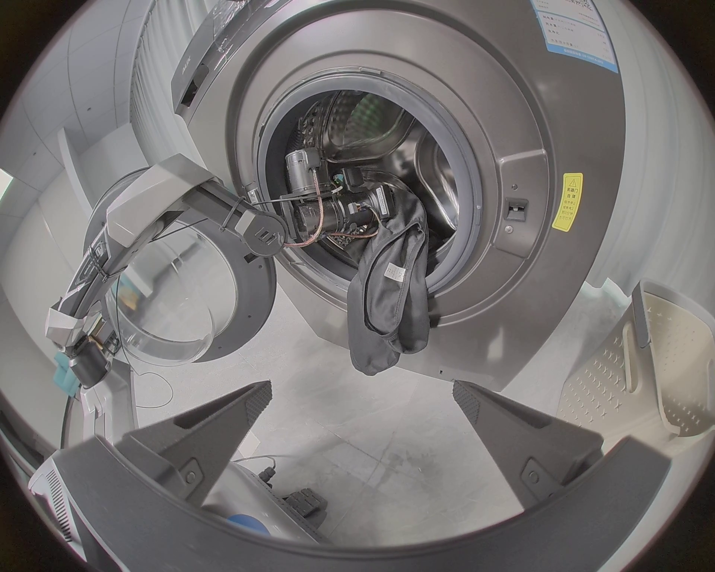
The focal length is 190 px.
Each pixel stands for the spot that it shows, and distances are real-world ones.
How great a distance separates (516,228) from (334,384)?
1.915 feet

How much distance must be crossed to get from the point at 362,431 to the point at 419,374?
22.1 centimetres

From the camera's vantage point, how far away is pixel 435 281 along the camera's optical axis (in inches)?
9.95

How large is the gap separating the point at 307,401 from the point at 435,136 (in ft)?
2.178

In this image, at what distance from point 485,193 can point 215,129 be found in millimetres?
393

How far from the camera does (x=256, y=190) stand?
0.296 meters

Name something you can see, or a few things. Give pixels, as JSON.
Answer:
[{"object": "basket", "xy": [670, 358]}, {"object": "garment", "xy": [391, 291]}]

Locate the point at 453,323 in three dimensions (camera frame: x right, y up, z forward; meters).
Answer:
(0.152, -0.060, 0.285)

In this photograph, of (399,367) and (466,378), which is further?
(399,367)

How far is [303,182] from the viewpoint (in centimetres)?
23.9

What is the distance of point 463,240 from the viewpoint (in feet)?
0.620

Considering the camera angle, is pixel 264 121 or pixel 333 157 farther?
pixel 333 157

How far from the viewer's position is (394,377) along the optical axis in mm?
520

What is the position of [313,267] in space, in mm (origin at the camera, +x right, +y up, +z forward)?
(-86, 37, 378)

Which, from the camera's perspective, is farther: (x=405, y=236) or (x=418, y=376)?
(x=418, y=376)

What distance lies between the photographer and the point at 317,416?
0.489 m

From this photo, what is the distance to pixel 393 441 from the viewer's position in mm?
393

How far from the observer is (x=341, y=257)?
0.400m
